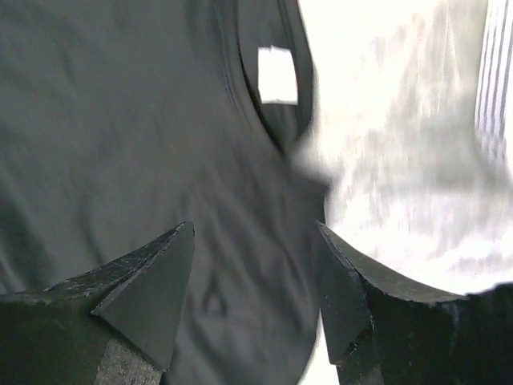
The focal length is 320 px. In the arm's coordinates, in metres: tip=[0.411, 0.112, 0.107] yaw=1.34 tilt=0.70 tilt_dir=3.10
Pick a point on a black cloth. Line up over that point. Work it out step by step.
Black cloth: at (138, 130)
Spot straight below the gripper: (277, 191)
Error right in the picture ~ -0.108 m
Error up in the picture ~ 0.046 m
Picture right, in the arm's axes = (cos(yaw), sin(yaw)) = (cos(1.34), sin(1.34)) = (0.229, 0.973)
Picture up, in the arm's axes = (-sin(yaw), cos(yaw)) = (-0.973, 0.229)
Move = error right * picture right + error up * picture up = -0.108 * (0.229, 0.973) + 0.046 * (-0.973, 0.229) = (-0.069, -0.095) m
New position = tip + move = (0.411, 0.112) + (-0.069, -0.095) = (0.342, 0.017) m
Distance to move = sqrt((-0.069)**2 + (-0.095)**2) = 0.117 m
Lined up before the move (within 0.02 m)? 0.117 >= 0.02, so no
